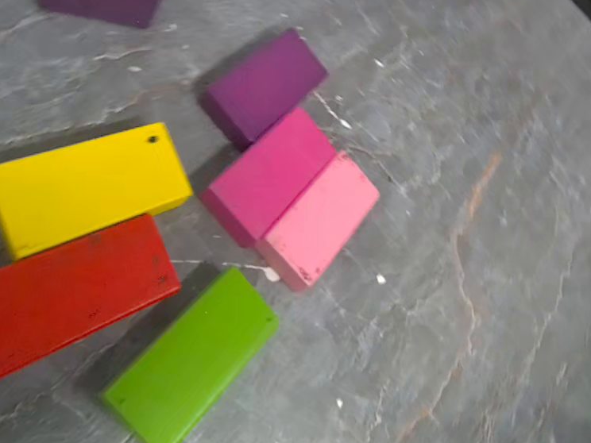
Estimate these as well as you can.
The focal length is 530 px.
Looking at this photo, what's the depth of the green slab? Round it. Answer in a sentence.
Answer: The depth of the green slab is 19 cm.
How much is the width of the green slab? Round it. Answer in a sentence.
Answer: The span of the green slab from edge to edge is 3 cm.
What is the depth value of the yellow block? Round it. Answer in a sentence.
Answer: The yellow block appears at a camera distance of 18 cm.
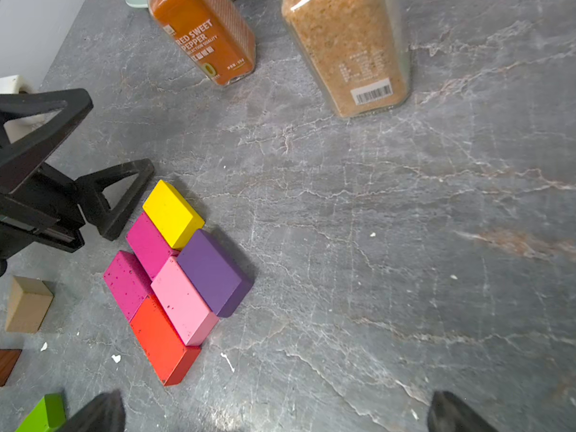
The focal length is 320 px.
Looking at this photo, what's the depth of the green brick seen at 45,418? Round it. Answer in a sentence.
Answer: The depth of the green brick seen at 45,418 is 27 cm.
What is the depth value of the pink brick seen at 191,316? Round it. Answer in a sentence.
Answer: The pink brick seen at 191,316 appears at a camera distance of 22 cm.
